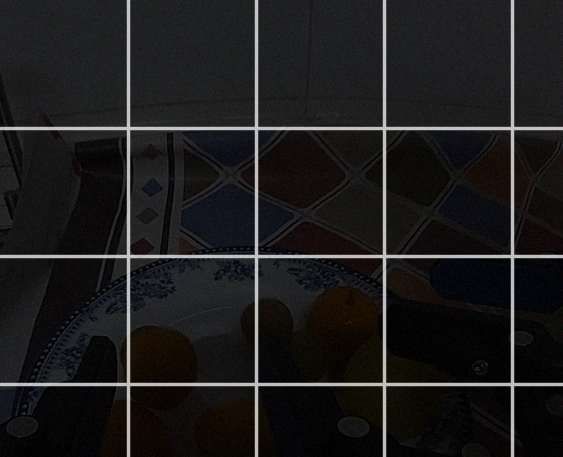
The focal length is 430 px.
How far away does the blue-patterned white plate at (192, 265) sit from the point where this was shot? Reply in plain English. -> Looking through the camera, the blue-patterned white plate at (192, 265) is about 25 cm away.
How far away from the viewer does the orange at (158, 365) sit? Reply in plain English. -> The distance between the lens and the orange at (158, 365) is 17 cm.
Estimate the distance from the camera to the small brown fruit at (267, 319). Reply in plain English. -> The distance from the camera to the small brown fruit at (267, 319) comes out to 21 cm.
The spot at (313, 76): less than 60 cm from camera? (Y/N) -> Y
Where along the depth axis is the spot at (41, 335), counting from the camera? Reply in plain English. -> The distance from the camera to the spot at (41, 335) comes out to 21 cm.
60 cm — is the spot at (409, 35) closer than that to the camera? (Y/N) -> Y
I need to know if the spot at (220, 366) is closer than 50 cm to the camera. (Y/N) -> Y
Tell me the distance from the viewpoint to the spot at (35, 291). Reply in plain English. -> Measured from the camera, the spot at (35, 291) is 23 cm away.
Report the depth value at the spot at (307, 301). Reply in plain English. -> The picture puts the spot at (307, 301) at a depth of 24 cm.
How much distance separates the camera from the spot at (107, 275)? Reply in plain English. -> Along the camera's viewing axis, the spot at (107, 275) is 25 cm out.
